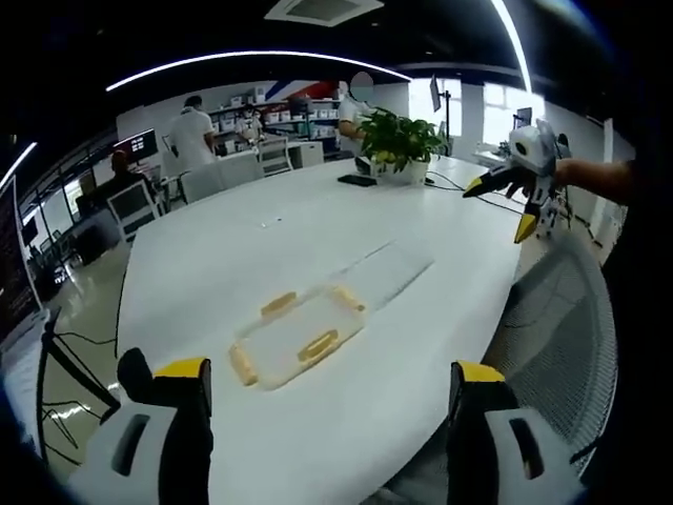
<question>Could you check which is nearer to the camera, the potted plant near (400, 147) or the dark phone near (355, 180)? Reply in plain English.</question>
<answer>Of the two, the potted plant near (400, 147) and the dark phone near (355, 180), the one nearest the camera is the potted plant.</answer>
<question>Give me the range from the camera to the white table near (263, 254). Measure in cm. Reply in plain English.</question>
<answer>The image puts the white table near (263, 254) at a depth of 48.2 centimeters.</answer>
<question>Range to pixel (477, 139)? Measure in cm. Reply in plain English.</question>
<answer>From where the picture was taken, pixel (477, 139) is about 375.3 centimeters away.</answer>
